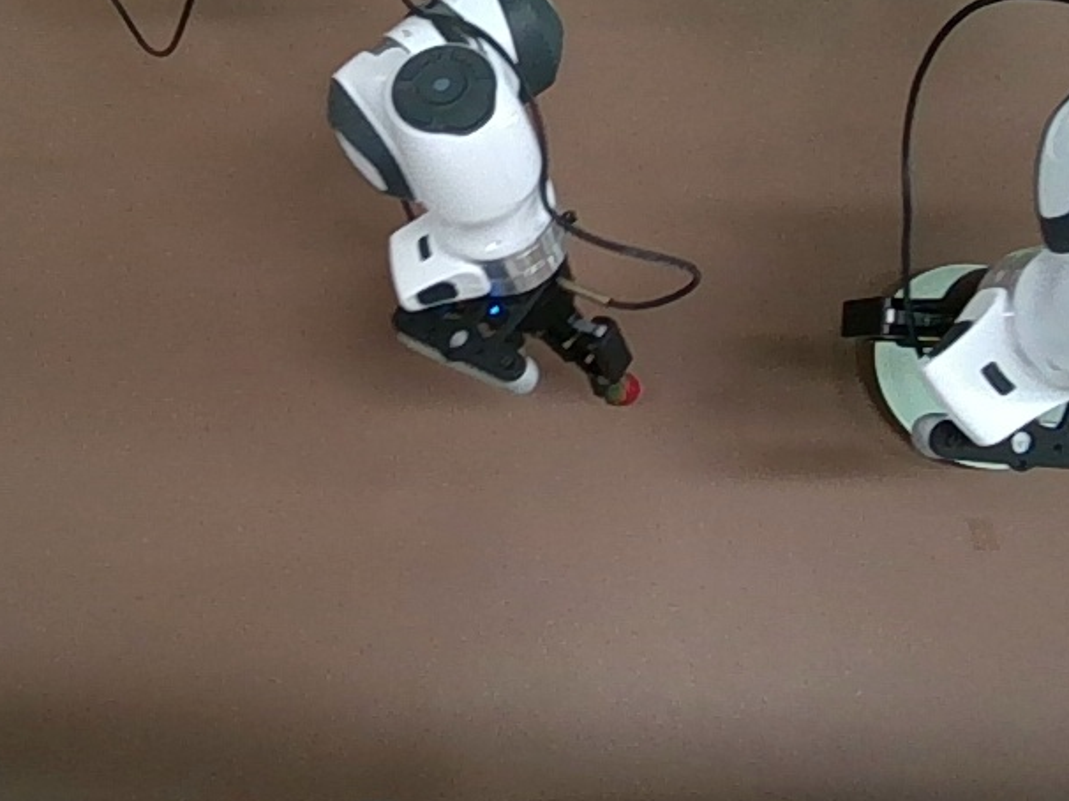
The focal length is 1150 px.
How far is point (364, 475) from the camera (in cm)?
106.1
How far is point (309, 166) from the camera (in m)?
1.159
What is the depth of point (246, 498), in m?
1.052
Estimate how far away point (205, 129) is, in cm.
117.3
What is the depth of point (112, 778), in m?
0.973
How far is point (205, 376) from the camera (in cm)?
109.0
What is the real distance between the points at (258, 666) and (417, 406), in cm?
27.1
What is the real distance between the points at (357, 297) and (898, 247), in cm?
53.1
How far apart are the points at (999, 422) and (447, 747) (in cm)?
53.8
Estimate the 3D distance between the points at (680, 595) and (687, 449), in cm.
13.3
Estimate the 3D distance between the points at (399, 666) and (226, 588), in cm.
16.9
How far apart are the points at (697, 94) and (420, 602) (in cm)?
58.2
